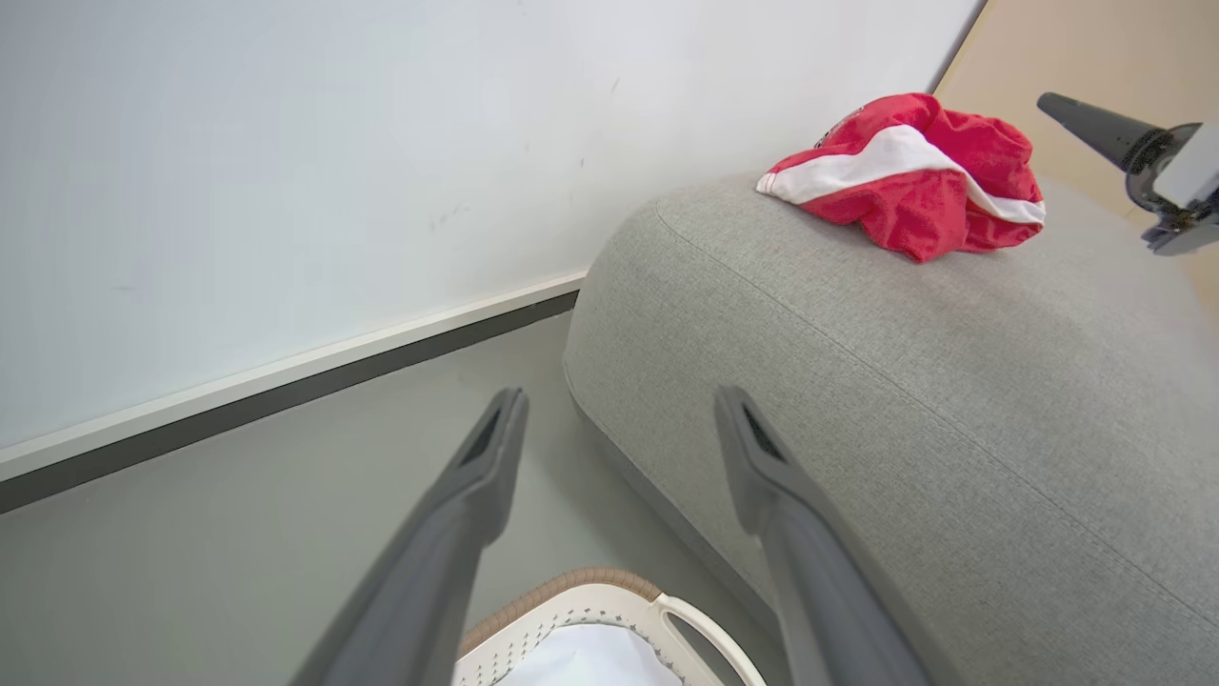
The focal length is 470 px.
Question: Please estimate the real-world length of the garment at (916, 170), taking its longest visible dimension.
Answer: 192 mm.

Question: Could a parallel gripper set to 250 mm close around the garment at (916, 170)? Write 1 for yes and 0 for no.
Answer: 1

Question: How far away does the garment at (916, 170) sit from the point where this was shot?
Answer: 340 mm.

